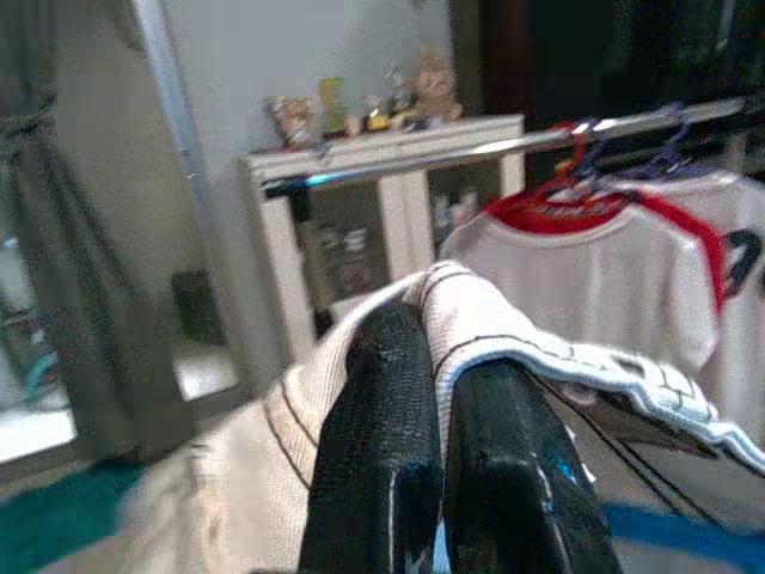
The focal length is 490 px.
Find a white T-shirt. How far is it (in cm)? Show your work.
Location: (625, 284)
Edge pixels: (455, 231), (714, 303)
Span in pixels = sqrt((714 - 455)^2 + (303 - 231)^2) = 269 px
Real span ≈ 35.6 cm
Distance = focal length * real span / span in pixels = 490 * 35.6 / 269 = 64.8 cm
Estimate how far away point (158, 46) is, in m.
1.035
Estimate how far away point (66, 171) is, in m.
1.010
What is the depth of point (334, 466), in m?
0.063
